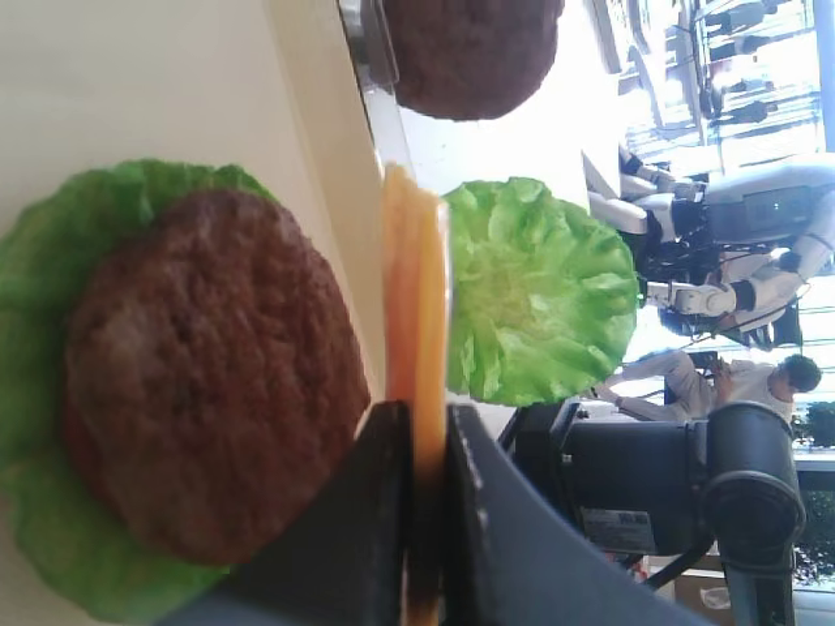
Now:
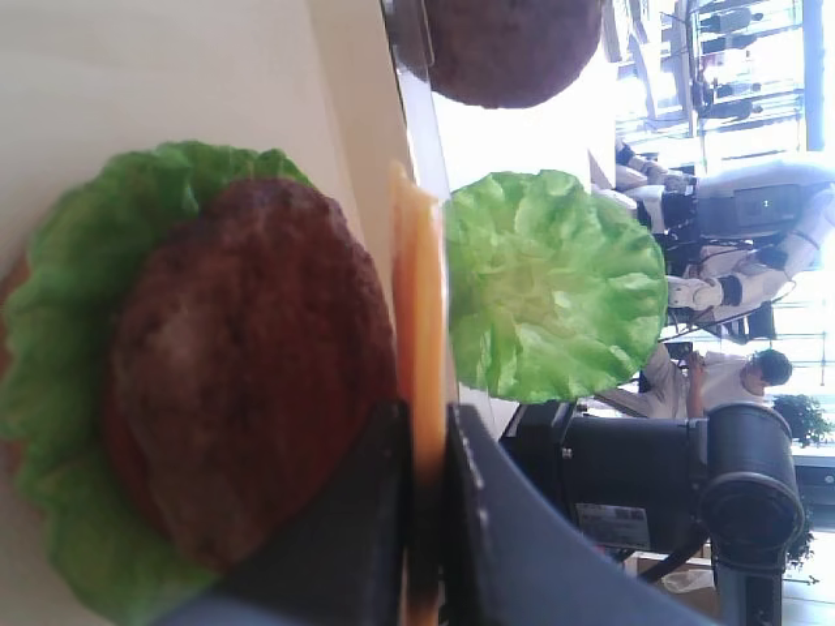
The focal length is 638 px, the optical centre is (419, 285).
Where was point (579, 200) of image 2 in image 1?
[548, 205]
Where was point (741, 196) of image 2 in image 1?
[751, 200]
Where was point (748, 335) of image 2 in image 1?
[773, 342]
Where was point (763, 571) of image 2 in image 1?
[772, 572]
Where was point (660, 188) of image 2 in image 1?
[670, 196]
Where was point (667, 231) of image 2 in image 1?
[678, 239]
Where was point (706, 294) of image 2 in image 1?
[719, 299]
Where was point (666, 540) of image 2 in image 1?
[671, 544]
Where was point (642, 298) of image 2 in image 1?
[614, 297]
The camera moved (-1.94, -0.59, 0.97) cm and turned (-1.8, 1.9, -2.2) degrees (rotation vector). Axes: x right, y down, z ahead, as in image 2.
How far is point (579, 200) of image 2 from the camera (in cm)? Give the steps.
Match in image 1: (548, 205)
Lens distortion: small
Corrected for the turn = (548, 205) rotated by (1.8, -1.9, 2.2) degrees = (530, 190)
Shift in x = 530 − 579 = -49 px
Pixels from centre = 530 − 419 = 111 px
Depth = (focal length × move right − pixels from centre × move ahead) ÷ shift = (638 × (-1.94) − 111 × 0.97) ÷ (-49) = (-1237.72 − 107.67) ÷ (-49) = -1345.39 ÷ (-49) = 27.5 cm
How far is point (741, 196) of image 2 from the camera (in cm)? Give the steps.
Match in image 1: (751, 200)
Lens distortion: small
Corrected for the turn = (751, 200) rotated by (1.8, -1.9, 2.2) degrees = (729, 193)
Shift in x = 729 − 741 = -12 px
Pixels from centre = 729 − 419 = 310 px
Depth = (focal length × move right − pixels from centre × move ahead) ÷ shift = (638 × (-1.94) − 310 × 0.97) ÷ (-12) = (-1237.72 − 300.7) ÷ (-12) = -1538.42 ÷ (-12) = 128.2 cm
